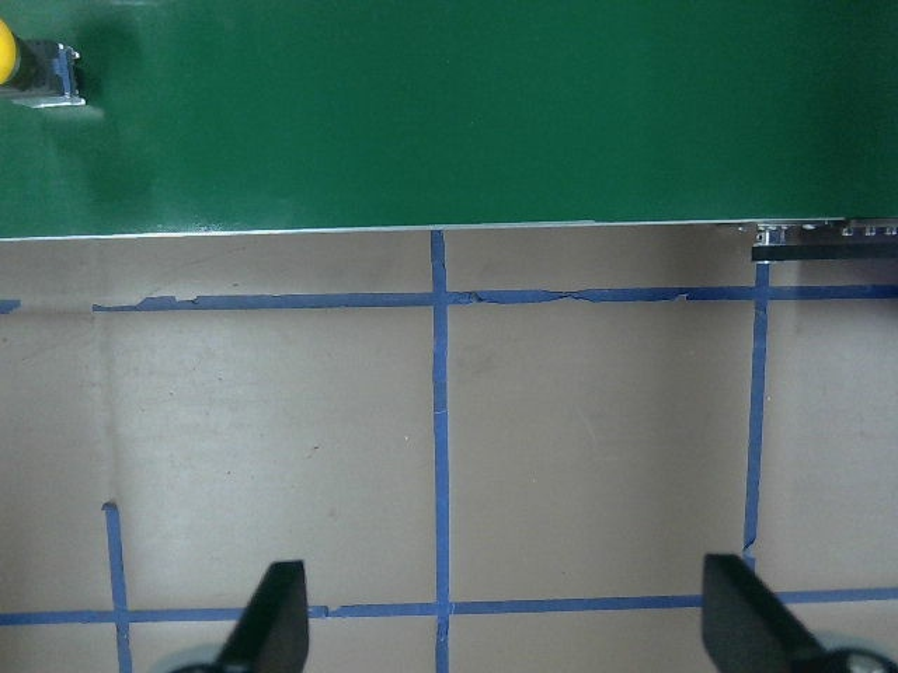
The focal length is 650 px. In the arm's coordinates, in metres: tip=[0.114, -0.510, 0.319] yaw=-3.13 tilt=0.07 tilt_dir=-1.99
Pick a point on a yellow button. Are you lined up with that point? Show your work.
Yellow button: pixel (7, 42)
Where the gripper would land: (457, 391)
Offset right in the image ≈ -0.228 m
Offset up in the image ≈ 0.203 m
Image right, in the arm's axes = (cos(yaw), sin(yaw)) = (cos(-3.13), sin(-3.13)) = (-1.000, -0.012)
Image up, in the arm's axes = (-sin(yaw), cos(yaw)) = (0.012, -1.000)
Move = offset right * image right + offset up * image up = -0.228 * (-1.000, -0.012) + 0.203 * (0.012, -1.000) = (0.230, -0.200) m
Target = tip + move = (0.114, -0.510) + (0.230, -0.200) = (0.344, -0.710) m
Distance to move = sqrt(0.230^2 + (-0.200)^2) = 0.305 m
Lined up (within 0.02 m)? 0.305 >= 0.02, so no
